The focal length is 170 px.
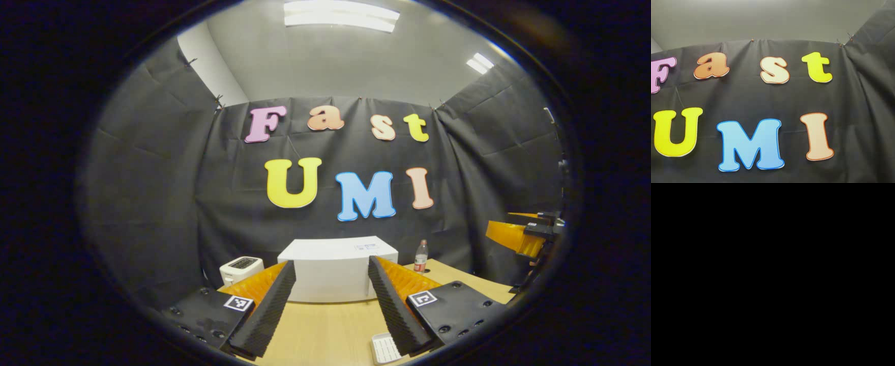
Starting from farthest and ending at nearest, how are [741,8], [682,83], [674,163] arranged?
[741,8], [682,83], [674,163]

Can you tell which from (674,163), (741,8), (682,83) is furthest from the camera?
(741,8)

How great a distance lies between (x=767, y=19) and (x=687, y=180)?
243.9cm

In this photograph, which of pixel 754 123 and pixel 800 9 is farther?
pixel 800 9

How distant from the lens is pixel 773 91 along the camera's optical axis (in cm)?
100.6

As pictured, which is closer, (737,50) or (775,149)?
(775,149)

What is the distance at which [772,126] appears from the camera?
89.5 centimetres

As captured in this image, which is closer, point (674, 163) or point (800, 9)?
point (674, 163)

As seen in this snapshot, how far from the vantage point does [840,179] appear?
752mm

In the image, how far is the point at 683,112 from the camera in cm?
88.5

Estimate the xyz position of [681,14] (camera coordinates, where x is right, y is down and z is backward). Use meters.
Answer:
(-1.254, -1.427, -2.056)

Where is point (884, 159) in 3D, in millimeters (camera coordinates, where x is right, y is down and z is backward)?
(619, 357, -705)

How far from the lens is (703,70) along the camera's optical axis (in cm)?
105.2

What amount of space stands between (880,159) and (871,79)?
1.764ft

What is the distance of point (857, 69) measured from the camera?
3.543 ft

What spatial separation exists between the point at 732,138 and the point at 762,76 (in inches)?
18.43

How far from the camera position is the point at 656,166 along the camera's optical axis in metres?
0.706

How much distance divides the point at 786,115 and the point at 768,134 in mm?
162

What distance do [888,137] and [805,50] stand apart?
0.854 metres

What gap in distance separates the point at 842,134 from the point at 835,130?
48mm

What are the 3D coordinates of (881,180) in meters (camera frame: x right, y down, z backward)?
(0.625, 0.482, -0.666)

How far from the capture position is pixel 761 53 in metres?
1.164

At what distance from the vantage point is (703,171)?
0.732 meters
